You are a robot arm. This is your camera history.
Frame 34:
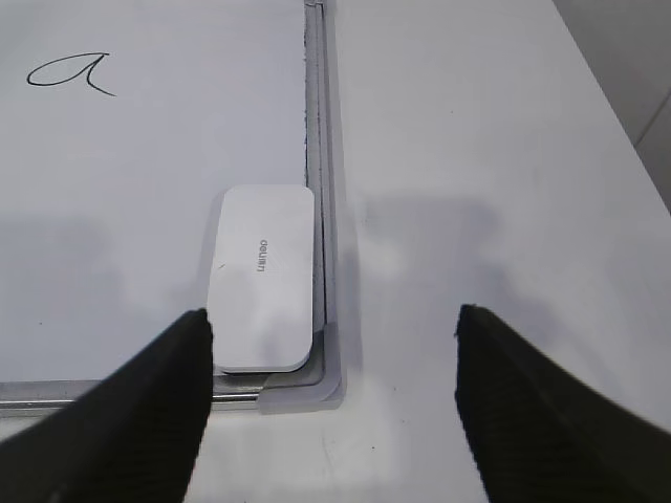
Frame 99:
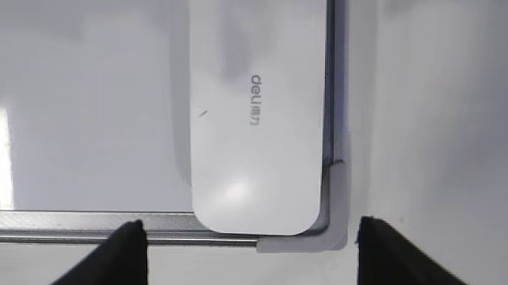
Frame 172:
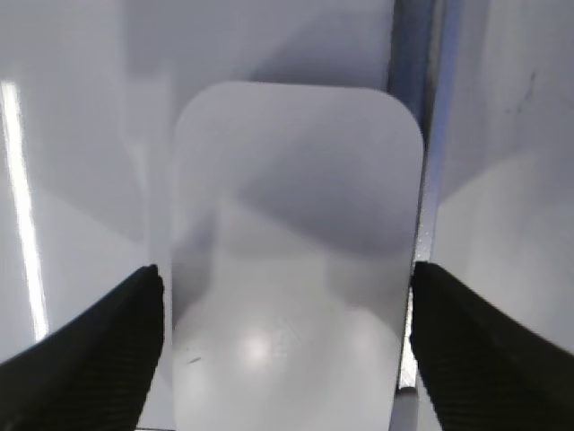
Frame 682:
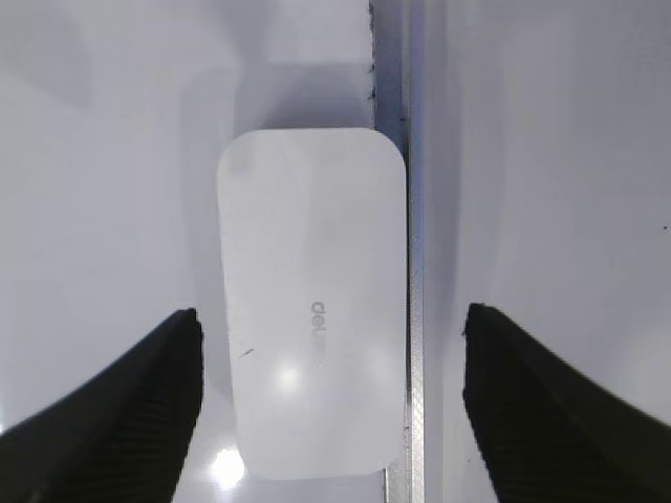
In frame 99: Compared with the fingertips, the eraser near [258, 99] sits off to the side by 5 millimetres to the right.
